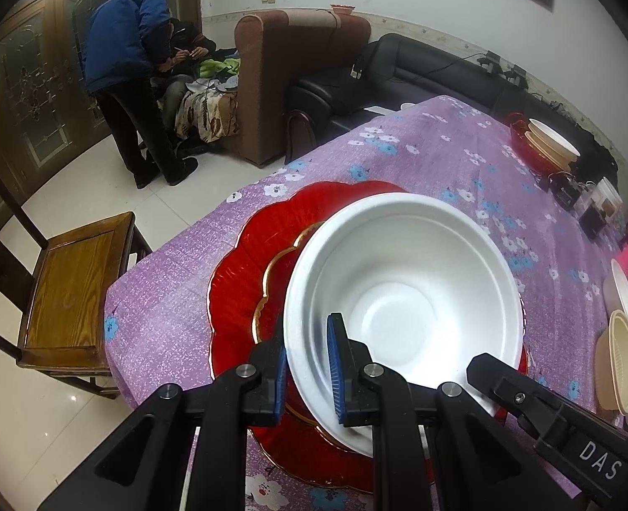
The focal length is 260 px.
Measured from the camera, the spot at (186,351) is 13.7 centimetres away.
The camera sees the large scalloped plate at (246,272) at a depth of 14.1 centimetres.
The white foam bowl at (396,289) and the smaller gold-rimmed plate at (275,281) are 7.2 centimetres apart.
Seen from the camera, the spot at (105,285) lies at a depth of 42.8 centimetres.
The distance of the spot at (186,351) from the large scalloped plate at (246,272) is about 6.4 centimetres.
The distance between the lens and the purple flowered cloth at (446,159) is 31.5 centimetres.
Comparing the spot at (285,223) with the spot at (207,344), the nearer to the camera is the spot at (207,344).
